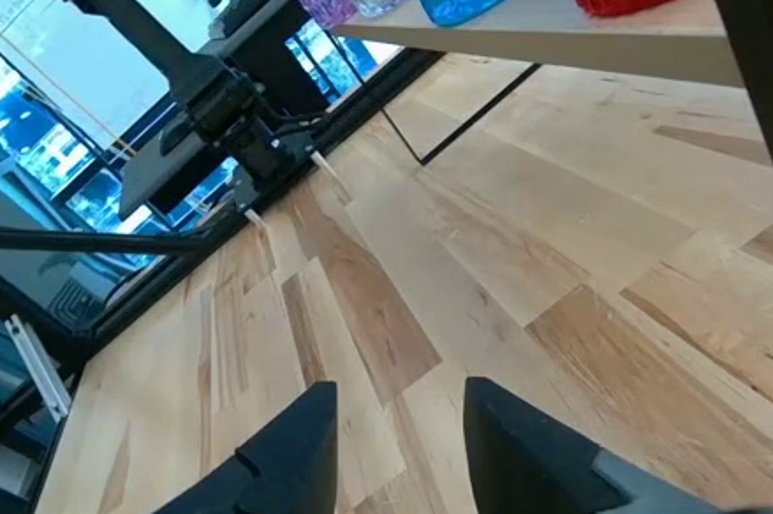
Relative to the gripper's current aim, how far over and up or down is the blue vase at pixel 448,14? It needs 1.0 inches right and 3.3 inches up.
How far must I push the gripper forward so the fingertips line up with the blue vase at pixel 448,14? 5.6 inches.
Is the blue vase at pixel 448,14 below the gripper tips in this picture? No.
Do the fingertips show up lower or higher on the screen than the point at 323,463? In the picture, the fingertips appear higher than the point at 323,463.
